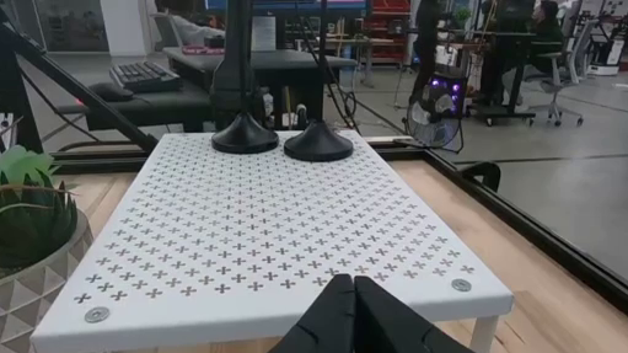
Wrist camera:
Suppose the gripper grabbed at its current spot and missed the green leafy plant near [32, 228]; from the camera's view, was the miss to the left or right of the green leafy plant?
Right.
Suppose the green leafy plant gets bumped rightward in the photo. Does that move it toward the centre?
Yes.
